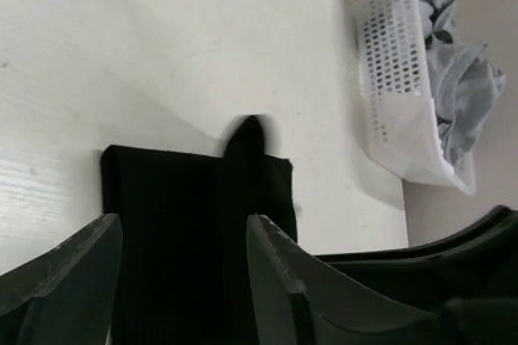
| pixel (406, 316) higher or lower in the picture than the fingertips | lower |
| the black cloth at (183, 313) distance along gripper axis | 5.3 cm |
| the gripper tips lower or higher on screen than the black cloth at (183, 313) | higher |
